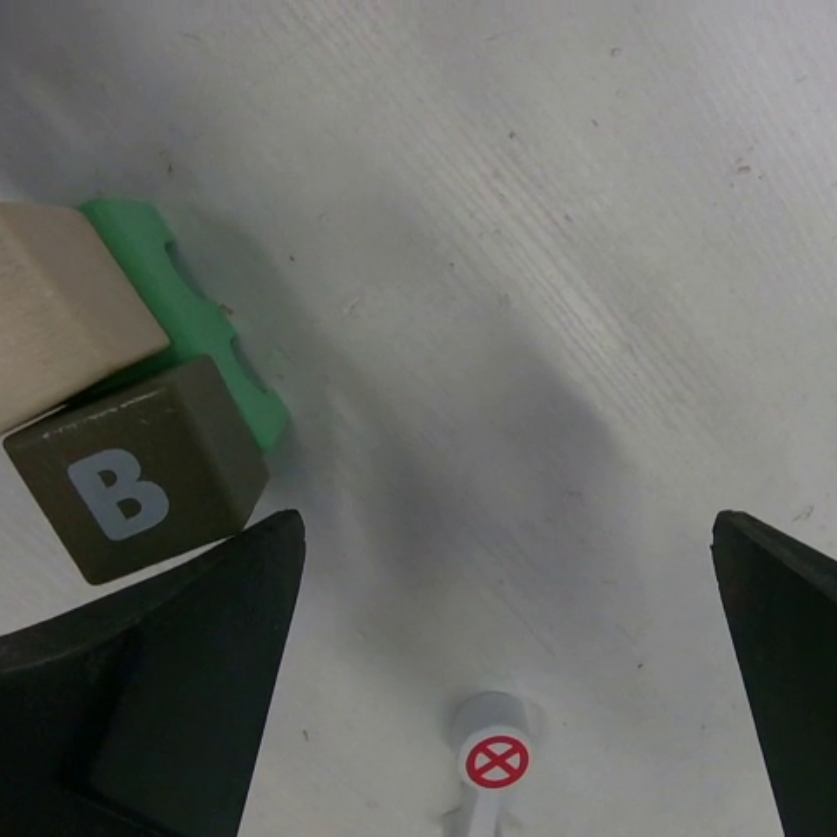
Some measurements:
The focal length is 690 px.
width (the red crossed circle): 2cm
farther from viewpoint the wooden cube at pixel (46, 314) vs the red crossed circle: the red crossed circle
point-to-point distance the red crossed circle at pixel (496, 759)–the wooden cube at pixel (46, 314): 16cm
